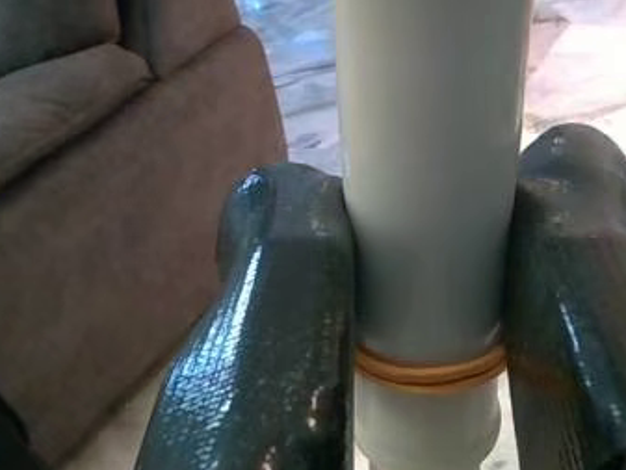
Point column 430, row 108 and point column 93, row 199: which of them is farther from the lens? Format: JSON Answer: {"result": "point column 93, row 199"}
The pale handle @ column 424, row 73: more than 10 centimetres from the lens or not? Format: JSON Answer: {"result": false}
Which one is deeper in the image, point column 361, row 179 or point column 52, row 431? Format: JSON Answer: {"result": "point column 52, row 431"}
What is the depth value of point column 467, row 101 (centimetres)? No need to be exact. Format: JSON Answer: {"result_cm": 7}
